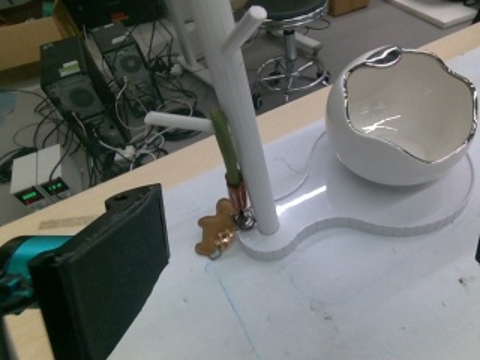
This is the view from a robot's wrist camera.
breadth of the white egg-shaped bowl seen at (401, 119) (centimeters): 13
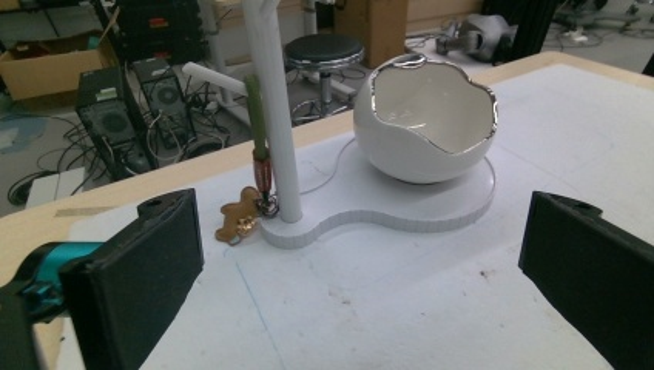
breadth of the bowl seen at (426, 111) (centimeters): 12
